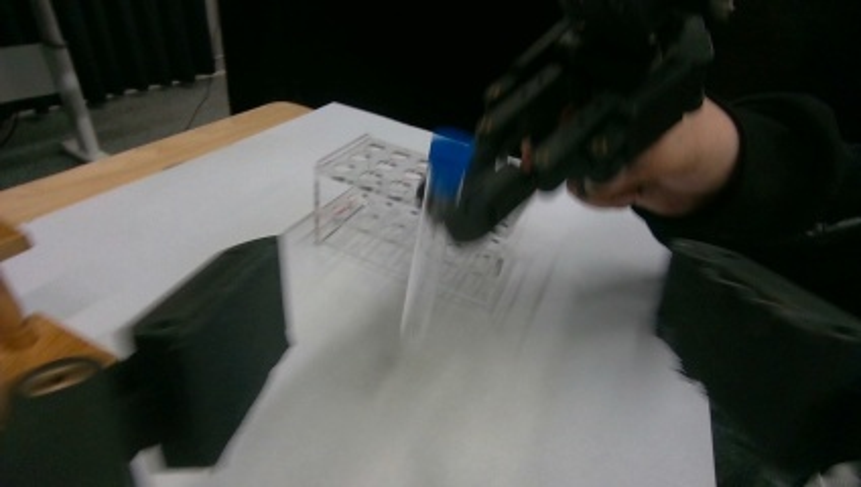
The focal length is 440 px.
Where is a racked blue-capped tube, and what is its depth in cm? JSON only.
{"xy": [449, 155], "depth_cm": 16.2}
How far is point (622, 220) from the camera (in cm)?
47.7
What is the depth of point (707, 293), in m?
0.073
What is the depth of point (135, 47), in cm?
194.3
